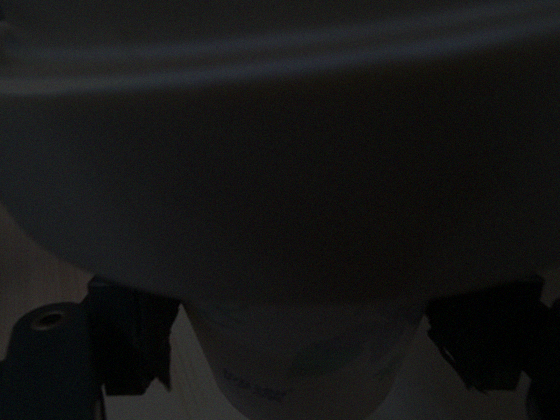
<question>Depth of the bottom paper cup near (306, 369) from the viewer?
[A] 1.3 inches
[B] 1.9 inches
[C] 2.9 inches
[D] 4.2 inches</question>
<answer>C</answer>
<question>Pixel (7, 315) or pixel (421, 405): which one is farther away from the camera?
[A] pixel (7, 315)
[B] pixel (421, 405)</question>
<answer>A</answer>
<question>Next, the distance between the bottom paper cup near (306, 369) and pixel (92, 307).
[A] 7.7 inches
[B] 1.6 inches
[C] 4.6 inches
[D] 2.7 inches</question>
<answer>B</answer>
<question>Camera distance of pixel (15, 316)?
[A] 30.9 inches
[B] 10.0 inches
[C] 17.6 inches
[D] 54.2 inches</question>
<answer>B</answer>
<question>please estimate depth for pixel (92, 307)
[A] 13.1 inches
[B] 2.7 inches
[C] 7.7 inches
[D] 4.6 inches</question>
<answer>B</answer>
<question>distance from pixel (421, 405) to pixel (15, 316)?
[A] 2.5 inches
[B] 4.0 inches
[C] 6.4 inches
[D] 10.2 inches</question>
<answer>D</answer>
